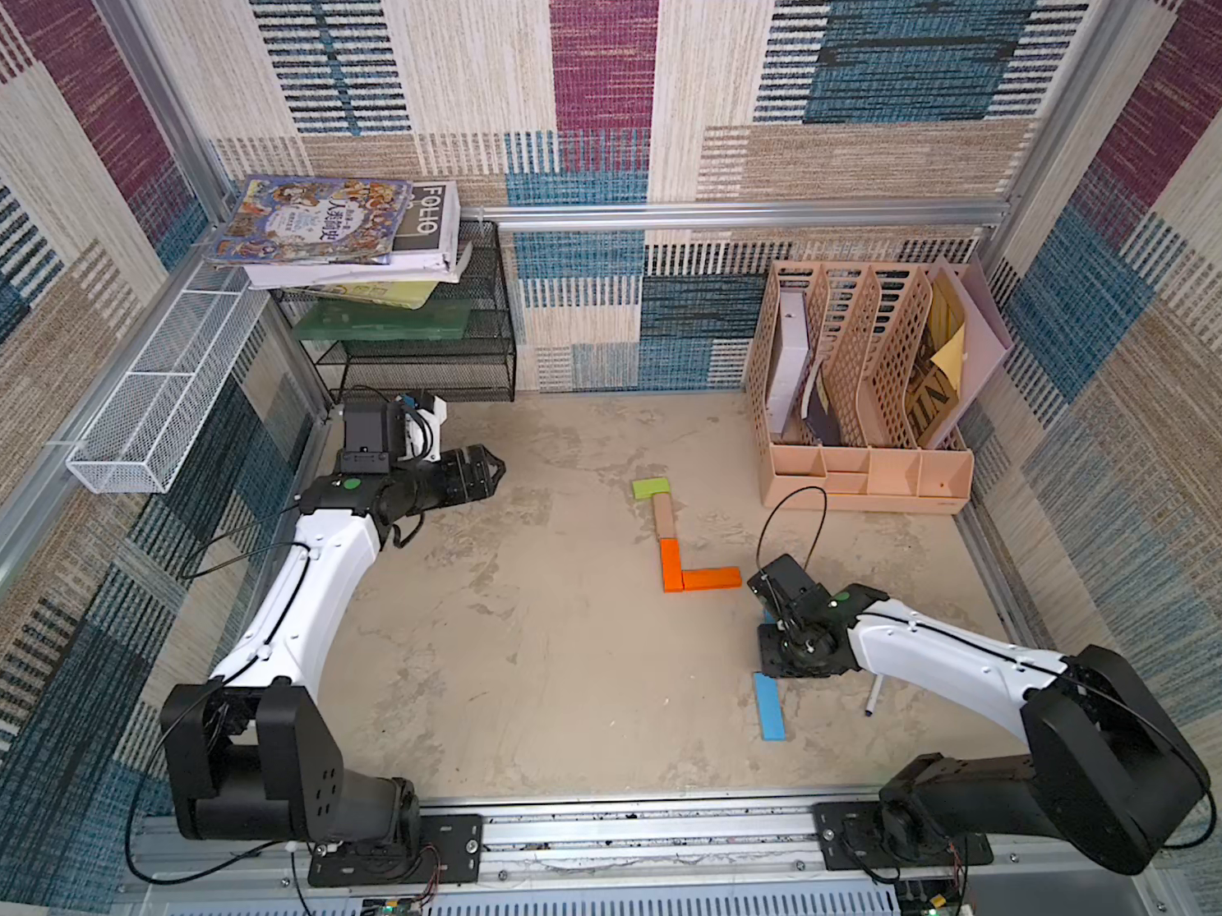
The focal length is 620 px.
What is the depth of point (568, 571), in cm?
98.8
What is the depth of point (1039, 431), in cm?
94.1
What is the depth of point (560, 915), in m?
0.71
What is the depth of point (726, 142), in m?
0.89
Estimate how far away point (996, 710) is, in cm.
49.2
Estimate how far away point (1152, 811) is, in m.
0.42
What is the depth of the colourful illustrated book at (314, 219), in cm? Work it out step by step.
Real size ~ 23.7 cm
Edges: (225, 217), (403, 221)
Size in the image = sqrt((403 - 225)**2 + (221 - 217)**2) = 178 px
Distance from the camera = focal length * real size / size in the image = 620 * 23.7 / 178 = 82.6 cm
